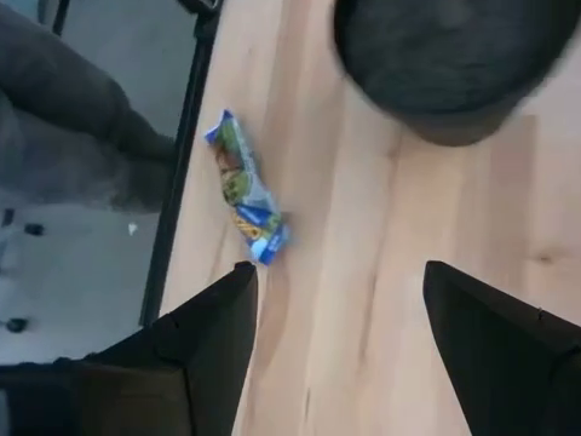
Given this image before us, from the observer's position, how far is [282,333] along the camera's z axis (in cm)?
29.5

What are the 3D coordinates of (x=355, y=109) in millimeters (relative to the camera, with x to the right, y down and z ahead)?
(50, -84, 302)

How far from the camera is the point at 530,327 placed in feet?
0.218

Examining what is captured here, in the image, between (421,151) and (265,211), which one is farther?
(265,211)

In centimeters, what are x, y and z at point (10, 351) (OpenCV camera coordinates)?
(-113.5, 54.3, 165.9)

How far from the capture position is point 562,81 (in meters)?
0.243

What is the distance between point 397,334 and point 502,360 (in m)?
0.199

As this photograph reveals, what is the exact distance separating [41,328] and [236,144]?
1.664 m

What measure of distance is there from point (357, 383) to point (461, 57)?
209 mm

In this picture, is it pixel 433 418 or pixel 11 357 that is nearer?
pixel 433 418

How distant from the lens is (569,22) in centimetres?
16.6

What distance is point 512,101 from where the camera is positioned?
0.586 ft

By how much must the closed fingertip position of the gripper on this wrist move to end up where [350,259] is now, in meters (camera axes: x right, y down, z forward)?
(0.027, 0.012, 0.174)

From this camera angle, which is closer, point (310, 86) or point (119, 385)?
point (119, 385)

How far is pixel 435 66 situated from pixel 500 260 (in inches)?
5.04

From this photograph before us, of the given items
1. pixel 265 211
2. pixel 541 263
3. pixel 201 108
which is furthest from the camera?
pixel 201 108

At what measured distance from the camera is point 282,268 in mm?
305

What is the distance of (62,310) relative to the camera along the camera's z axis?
61.89 inches

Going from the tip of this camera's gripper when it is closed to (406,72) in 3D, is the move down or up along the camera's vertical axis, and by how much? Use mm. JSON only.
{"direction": "up", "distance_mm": 94}

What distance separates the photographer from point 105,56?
1747 mm

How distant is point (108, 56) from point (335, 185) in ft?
5.876

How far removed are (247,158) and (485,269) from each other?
0.192 meters

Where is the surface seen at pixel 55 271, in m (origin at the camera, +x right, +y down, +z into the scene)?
(-0.943, 0.216, 1.634)

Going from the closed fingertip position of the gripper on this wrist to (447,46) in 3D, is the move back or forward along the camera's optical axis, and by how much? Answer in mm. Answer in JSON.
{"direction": "forward", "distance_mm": 84}

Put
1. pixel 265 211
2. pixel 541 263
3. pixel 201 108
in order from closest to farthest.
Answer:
pixel 541 263, pixel 265 211, pixel 201 108

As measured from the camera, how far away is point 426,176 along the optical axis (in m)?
0.270

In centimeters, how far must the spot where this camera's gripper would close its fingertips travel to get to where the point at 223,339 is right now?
4.4
